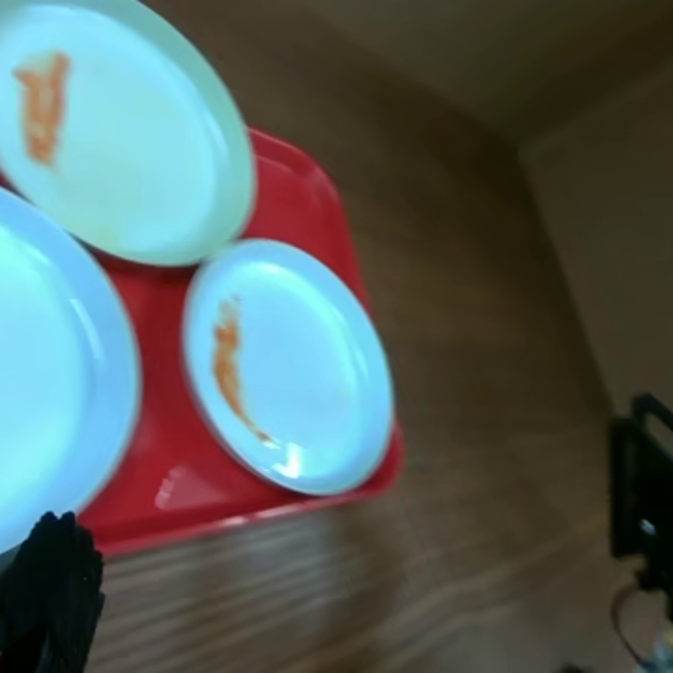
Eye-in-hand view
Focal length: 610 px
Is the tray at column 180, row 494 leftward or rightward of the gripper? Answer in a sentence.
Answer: The tray at column 180, row 494 lies to the gripper's left.
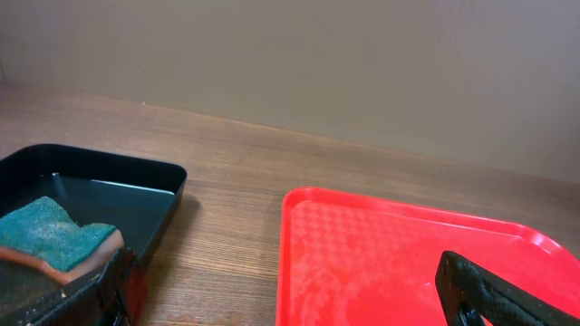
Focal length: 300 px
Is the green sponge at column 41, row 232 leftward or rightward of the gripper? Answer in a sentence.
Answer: The green sponge at column 41, row 232 lies to the gripper's left.
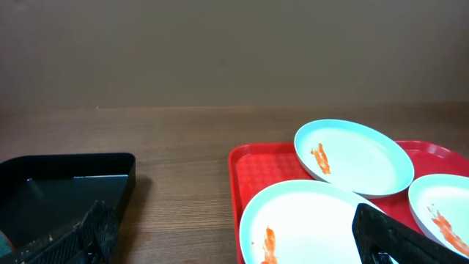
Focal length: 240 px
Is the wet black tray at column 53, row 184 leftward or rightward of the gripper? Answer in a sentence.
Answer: The wet black tray at column 53, row 184 lies to the gripper's left.
